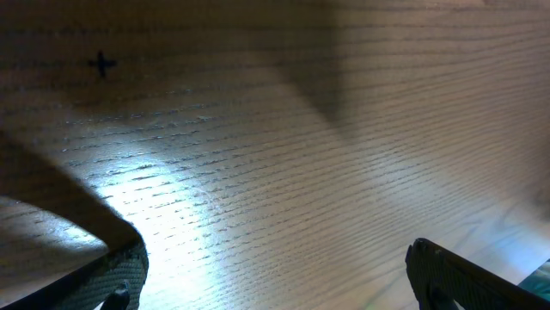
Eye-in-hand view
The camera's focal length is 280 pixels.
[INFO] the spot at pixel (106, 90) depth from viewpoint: 7.1 cm.
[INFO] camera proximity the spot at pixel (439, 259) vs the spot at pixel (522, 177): The spot at pixel (439, 259).
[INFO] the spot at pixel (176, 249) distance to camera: 10.3 cm.
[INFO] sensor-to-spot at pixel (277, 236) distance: 12.8 cm.
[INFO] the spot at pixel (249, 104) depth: 9.4 cm.
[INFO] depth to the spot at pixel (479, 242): 29.6 cm.
